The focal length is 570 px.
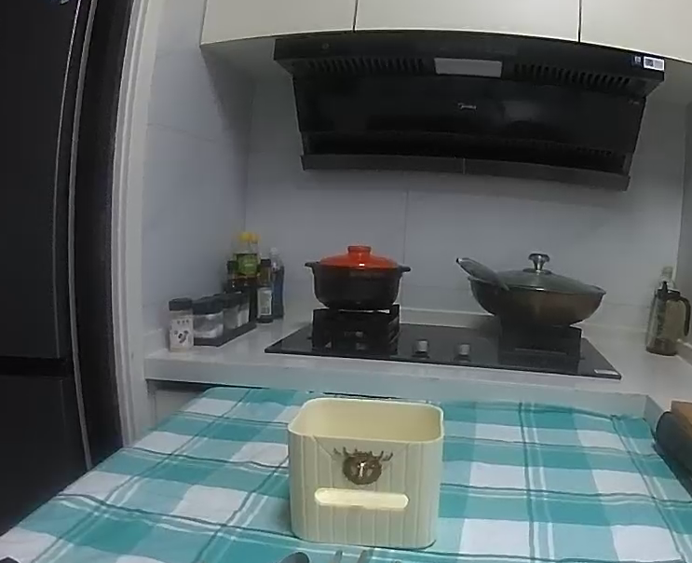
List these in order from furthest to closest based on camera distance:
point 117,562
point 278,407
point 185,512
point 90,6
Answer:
1. point 90,6
2. point 278,407
3. point 185,512
4. point 117,562

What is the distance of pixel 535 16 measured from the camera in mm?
1126

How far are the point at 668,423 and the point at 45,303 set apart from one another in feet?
4.12

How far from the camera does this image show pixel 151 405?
3.847 feet

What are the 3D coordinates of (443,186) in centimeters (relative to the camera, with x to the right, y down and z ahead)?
(26.2, -26.8, 156.9)

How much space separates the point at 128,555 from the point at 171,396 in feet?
2.18

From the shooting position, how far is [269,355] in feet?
3.90

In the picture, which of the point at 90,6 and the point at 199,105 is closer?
the point at 90,6

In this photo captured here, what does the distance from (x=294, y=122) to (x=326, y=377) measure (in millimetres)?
877

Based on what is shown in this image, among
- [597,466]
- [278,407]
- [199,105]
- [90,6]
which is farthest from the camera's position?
[199,105]

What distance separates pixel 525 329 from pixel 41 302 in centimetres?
109.1

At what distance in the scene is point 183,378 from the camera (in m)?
1.15

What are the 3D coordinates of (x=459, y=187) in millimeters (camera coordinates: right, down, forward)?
(304, -265, 1558)

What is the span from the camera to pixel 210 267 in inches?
58.04

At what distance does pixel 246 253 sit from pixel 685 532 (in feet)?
4.31

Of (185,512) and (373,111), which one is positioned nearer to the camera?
(185,512)

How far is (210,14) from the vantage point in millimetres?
1290

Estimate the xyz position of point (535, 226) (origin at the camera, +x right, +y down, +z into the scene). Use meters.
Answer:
(0.509, -0.163, 1.518)

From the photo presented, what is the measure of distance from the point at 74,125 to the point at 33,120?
14.9 centimetres

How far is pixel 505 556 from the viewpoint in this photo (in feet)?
1.72

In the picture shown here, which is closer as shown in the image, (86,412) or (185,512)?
(185,512)

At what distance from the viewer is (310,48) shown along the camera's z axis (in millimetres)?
1255

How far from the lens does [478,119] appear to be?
4.524 ft
